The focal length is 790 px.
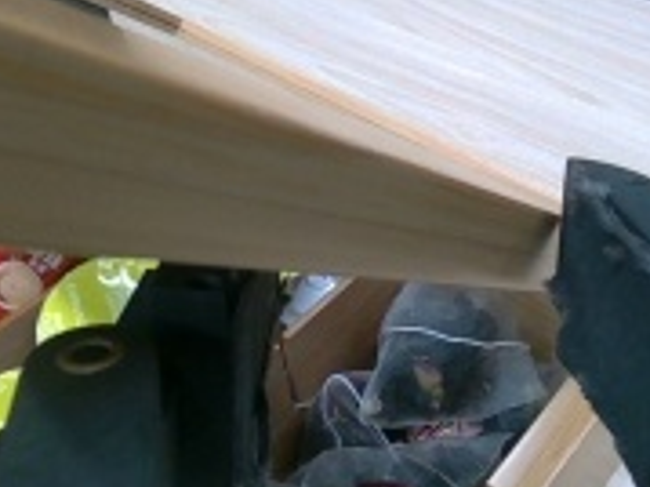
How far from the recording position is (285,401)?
241mm

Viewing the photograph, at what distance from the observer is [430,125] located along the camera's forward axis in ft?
1.315

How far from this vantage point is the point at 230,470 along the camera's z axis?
7.9 cm

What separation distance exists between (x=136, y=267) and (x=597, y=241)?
0.186 meters

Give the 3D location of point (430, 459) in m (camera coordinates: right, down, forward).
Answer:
(0.027, 0.055, 0.207)

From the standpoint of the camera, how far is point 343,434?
0.754ft

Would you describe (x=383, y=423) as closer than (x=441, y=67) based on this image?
Yes

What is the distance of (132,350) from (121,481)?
0.61 inches

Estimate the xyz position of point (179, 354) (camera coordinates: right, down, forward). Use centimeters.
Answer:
(-1.4, 1.0, 7.7)

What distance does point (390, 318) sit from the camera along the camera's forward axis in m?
0.233

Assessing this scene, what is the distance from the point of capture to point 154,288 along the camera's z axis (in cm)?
7.8

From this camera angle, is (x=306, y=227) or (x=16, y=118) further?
(x=306, y=227)

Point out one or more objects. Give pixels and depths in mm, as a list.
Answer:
- tea bags [437, 387]: 227 mm

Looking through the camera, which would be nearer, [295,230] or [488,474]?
[295,230]

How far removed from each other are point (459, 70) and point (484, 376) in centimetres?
24.8

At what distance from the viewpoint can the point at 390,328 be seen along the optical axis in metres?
0.230

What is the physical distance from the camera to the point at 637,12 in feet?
1.517
